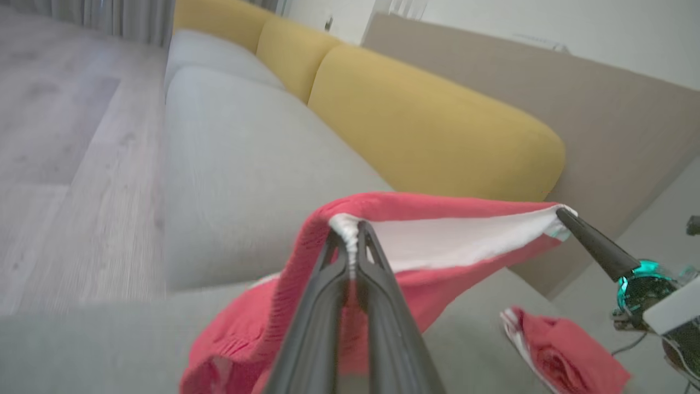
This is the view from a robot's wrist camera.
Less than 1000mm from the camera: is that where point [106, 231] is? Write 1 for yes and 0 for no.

1

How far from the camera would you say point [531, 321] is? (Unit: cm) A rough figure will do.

It's roughly 37cm from the lens.

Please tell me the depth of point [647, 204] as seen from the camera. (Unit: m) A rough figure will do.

About 0.65m from the camera.

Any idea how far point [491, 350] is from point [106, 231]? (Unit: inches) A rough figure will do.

approx 36in

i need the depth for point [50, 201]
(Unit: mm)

I'd say 699mm.

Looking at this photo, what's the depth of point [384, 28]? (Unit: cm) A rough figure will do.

It's 142cm away.

